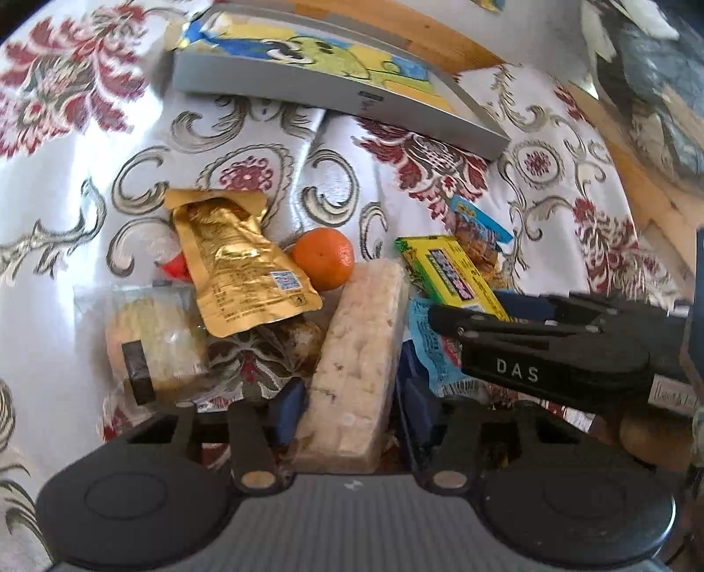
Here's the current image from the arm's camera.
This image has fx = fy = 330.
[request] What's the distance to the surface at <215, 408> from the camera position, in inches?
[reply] I'd estimate 5.5 inches.
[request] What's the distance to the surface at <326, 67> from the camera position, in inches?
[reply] I'd estimate 12.1 inches.
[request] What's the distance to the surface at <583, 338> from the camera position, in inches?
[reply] I'd estimate 4.7 inches.
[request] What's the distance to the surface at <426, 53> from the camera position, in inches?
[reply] I'd estimate 16.3 inches.
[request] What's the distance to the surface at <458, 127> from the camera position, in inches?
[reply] I'd estimate 11.3 inches.
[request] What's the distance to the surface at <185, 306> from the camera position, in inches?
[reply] I'd estimate 5.4 inches.
